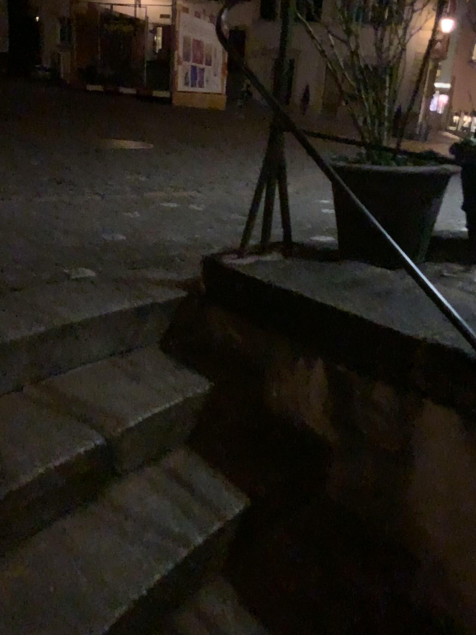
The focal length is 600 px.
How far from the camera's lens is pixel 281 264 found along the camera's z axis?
6.70 ft

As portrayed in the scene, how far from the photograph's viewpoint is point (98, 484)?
151 centimetres

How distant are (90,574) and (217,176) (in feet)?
11.0

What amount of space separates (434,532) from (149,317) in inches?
41.3

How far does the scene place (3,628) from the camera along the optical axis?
3.74ft

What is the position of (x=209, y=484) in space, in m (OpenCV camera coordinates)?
(-0.08, 0.45, 1.62)

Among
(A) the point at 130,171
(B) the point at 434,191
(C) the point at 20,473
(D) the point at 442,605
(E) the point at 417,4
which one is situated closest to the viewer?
(C) the point at 20,473

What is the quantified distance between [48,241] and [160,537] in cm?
151

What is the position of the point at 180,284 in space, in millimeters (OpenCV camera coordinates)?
(-202, -118, 2096)

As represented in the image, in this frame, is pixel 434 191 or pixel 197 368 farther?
pixel 434 191

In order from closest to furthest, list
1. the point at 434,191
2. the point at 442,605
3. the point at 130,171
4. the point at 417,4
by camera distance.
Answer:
the point at 442,605
the point at 417,4
the point at 434,191
the point at 130,171

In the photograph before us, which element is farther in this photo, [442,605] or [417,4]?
[417,4]

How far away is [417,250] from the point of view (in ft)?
7.11

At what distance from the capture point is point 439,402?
4.86 feet

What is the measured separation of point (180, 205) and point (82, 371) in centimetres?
175

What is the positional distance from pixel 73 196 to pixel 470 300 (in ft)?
7.82

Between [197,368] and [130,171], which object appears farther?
[130,171]

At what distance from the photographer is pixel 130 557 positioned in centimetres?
134

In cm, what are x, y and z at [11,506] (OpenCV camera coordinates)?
(-48, 40, 127)

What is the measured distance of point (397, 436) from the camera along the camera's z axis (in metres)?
1.61

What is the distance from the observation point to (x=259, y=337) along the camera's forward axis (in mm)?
1975

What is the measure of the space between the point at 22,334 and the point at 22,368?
0.30 ft

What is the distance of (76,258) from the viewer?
2.29 meters
